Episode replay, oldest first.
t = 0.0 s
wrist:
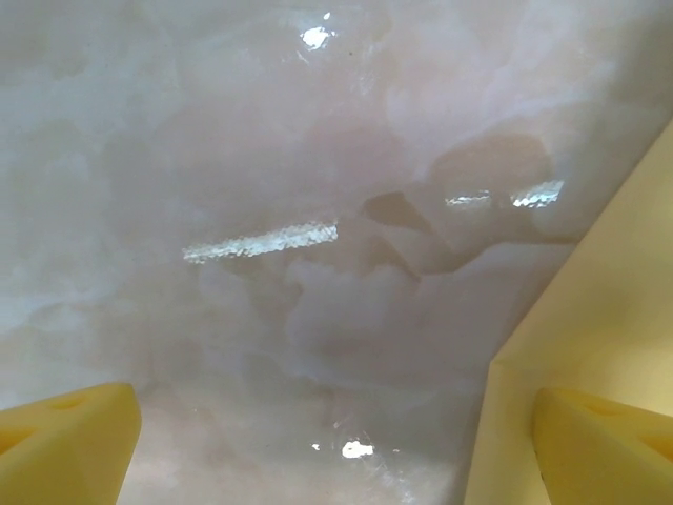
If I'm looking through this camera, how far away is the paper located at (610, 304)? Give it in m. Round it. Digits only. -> 0.09
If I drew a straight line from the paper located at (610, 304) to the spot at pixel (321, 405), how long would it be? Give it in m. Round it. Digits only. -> 0.07
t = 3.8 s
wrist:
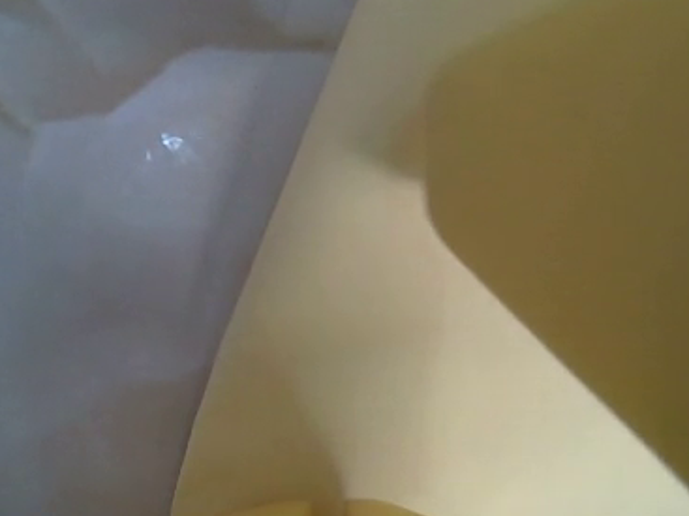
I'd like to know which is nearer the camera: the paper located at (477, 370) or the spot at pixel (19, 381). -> spot at pixel (19, 381)
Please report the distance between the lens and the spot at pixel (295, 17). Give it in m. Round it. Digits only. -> 0.08
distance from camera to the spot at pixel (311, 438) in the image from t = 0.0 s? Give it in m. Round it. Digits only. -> 0.10
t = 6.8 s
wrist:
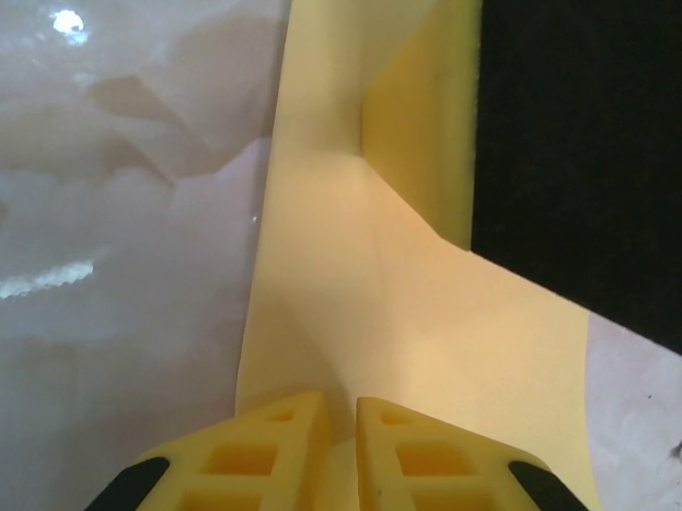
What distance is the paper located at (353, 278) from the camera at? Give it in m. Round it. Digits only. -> 0.09
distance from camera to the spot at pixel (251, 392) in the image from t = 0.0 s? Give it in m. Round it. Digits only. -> 0.10
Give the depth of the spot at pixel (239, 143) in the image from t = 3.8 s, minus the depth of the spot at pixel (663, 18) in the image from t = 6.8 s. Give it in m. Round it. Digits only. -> 0.04
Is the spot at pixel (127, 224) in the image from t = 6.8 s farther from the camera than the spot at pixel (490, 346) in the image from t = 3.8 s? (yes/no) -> No
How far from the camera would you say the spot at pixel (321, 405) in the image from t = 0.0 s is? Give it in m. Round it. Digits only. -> 0.10
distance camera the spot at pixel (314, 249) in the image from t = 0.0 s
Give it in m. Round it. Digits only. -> 0.09
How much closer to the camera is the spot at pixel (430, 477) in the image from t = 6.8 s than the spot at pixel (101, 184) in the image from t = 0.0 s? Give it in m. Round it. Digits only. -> 0.04
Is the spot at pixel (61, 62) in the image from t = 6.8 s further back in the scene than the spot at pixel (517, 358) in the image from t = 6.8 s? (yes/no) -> No
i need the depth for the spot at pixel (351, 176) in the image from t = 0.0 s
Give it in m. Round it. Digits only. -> 0.09
